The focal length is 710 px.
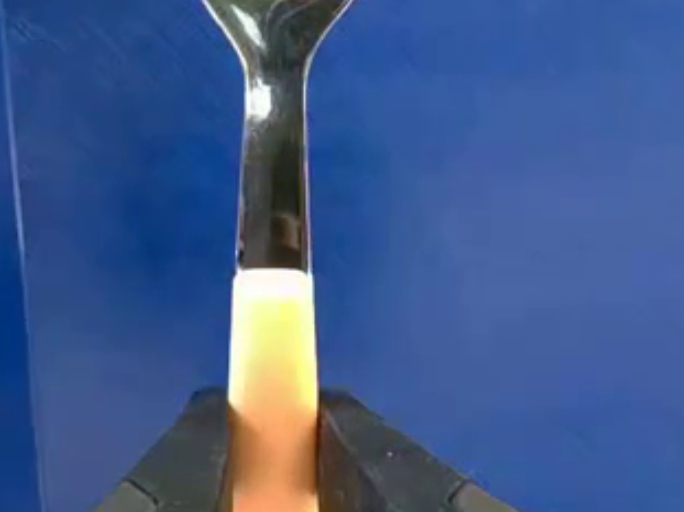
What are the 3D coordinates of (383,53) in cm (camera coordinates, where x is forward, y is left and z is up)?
(16.6, -0.8, 4.5)

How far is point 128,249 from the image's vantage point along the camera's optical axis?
15.7 cm

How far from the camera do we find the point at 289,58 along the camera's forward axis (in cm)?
9.5

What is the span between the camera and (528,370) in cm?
18.8

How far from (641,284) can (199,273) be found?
0.359 ft

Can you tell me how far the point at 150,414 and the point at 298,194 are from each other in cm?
9.1

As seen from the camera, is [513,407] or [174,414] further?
[513,407]

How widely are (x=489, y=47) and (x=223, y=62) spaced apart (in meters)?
0.060

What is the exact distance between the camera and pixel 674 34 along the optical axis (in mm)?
181

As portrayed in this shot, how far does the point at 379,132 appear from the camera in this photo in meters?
0.169

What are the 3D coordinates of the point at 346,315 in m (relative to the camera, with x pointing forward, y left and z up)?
(0.174, 0.000, -0.014)

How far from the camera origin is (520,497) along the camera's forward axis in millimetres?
194

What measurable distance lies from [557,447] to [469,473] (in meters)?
0.024

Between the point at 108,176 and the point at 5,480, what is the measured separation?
0.075 meters

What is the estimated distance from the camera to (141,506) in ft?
0.212

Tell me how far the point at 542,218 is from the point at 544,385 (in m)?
0.043

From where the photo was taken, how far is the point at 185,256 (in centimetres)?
16.1

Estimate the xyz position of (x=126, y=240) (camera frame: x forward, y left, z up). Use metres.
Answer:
(0.157, 0.049, 0.004)

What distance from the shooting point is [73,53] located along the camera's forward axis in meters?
0.148

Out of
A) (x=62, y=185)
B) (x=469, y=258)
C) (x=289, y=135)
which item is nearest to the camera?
(x=289, y=135)

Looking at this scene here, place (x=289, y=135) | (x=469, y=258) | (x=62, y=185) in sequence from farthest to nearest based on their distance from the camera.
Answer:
(x=469, y=258) > (x=62, y=185) > (x=289, y=135)

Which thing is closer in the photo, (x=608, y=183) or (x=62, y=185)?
(x=62, y=185)

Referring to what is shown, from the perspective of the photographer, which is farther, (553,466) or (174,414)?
(553,466)
